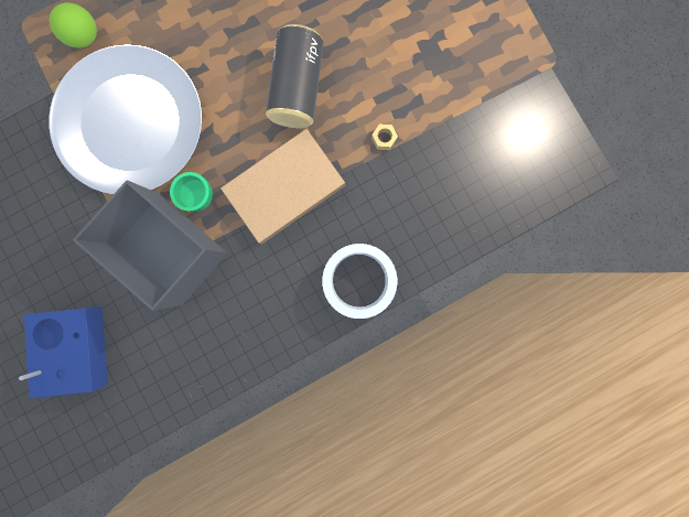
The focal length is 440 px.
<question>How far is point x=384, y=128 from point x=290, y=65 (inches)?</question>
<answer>6.0in</answer>
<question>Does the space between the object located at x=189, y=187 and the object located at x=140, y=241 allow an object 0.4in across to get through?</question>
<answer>no</answer>
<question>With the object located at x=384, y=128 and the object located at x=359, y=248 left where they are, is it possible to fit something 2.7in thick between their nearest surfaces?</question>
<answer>yes</answer>
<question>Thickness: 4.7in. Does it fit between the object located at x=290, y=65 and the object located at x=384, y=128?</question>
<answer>no</answer>
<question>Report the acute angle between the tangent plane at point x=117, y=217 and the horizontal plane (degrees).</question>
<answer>90 deg</answer>
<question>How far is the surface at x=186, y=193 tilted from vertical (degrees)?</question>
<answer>89 deg</answer>
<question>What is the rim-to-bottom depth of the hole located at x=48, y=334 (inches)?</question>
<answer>0.6in</answer>
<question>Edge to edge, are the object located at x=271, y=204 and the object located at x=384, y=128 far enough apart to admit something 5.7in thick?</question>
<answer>no</answer>
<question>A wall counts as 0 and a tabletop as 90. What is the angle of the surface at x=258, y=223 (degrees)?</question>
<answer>90 deg</answer>
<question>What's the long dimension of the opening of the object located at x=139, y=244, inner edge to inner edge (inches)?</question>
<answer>5.0in</answer>
